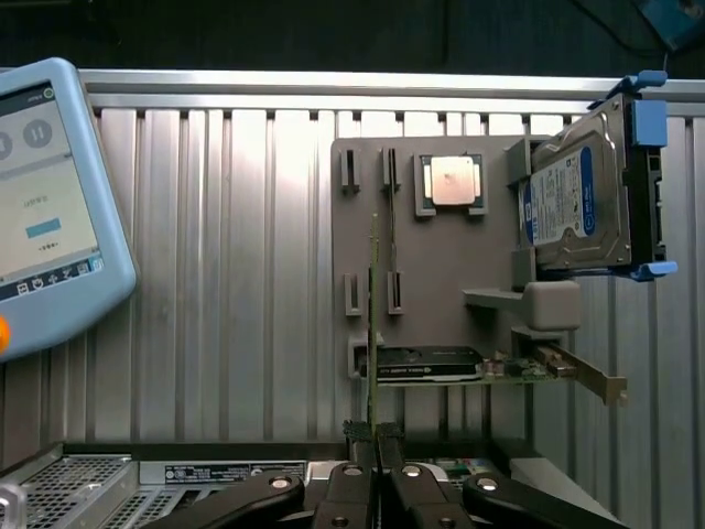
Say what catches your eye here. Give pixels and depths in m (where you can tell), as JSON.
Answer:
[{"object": "ram", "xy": [375, 332]}, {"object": "square processor chip", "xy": [454, 180], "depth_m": 0.378}, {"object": "blue-rimmed teach pendant", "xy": [44, 211], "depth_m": 0.354}, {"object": "green expansion card", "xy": [463, 367], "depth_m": 0.315}, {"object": "silver hard drive", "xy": [578, 198], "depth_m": 0.288}]

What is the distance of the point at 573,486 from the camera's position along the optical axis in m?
0.294

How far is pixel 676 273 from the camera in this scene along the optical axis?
411 millimetres

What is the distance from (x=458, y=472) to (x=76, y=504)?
11.15 inches

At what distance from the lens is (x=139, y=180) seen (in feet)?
1.287

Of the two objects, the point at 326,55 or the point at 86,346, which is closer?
the point at 86,346

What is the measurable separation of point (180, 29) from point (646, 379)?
1402 mm

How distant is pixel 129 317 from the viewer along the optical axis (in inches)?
15.25

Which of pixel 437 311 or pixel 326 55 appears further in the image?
pixel 326 55

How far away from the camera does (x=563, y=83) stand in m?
0.406

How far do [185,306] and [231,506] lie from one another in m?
0.326

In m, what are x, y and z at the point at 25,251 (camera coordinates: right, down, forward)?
(-0.268, -0.015, 0.353)

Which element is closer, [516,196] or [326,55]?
[516,196]

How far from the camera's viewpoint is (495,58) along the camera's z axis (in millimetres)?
1301

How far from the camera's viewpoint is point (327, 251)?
39.5 cm

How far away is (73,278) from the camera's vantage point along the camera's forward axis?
1.147ft

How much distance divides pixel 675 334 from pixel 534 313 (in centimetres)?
25.7

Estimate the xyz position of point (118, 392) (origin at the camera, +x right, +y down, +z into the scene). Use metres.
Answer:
(-0.208, 0.110, 0.385)
